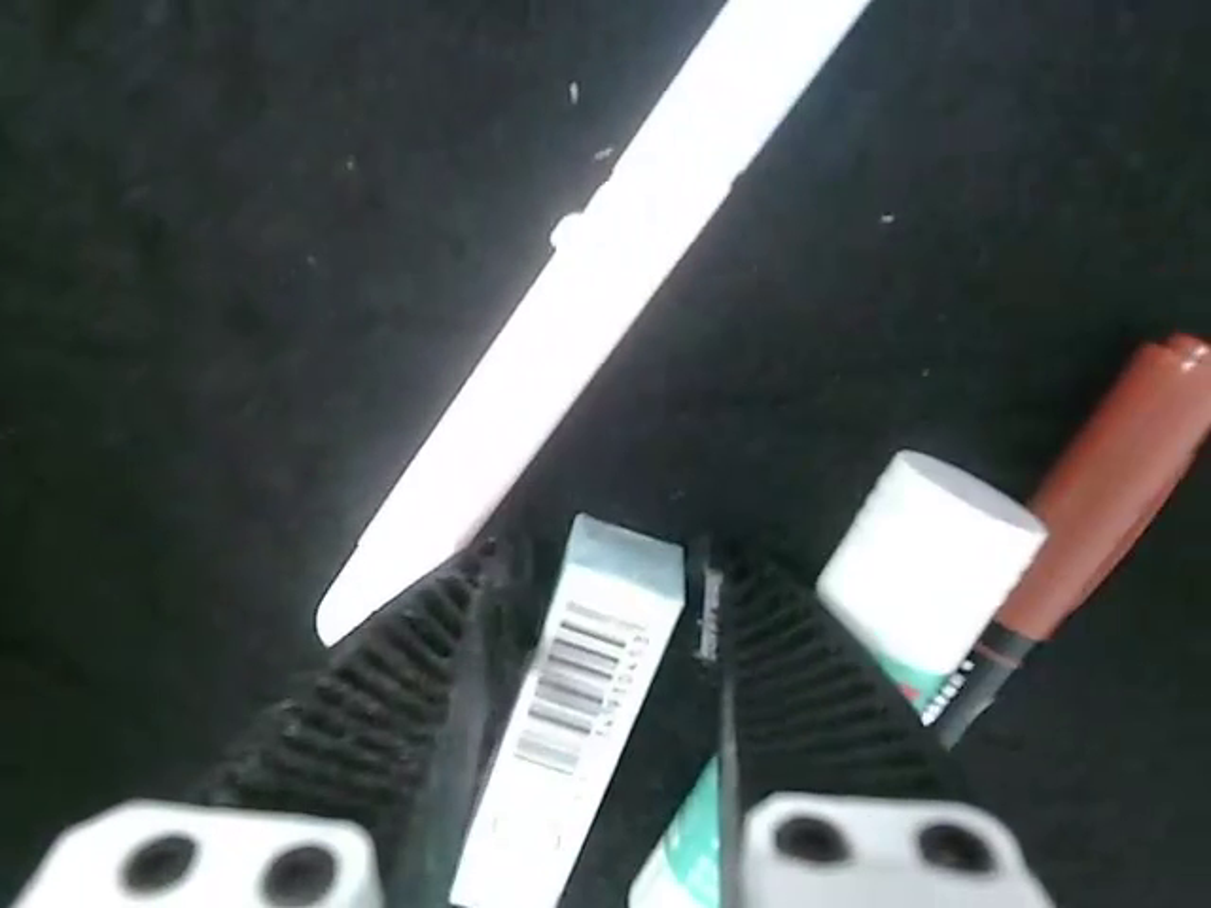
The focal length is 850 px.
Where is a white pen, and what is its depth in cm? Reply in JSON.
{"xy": [606, 286], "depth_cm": 10.8}
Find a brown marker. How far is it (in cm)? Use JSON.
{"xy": [1107, 464], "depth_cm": 10.5}
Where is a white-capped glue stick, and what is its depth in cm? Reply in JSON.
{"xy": [926, 553], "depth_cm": 10.0}
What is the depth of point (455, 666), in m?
0.103
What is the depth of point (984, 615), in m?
0.103
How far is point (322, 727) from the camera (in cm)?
9.3
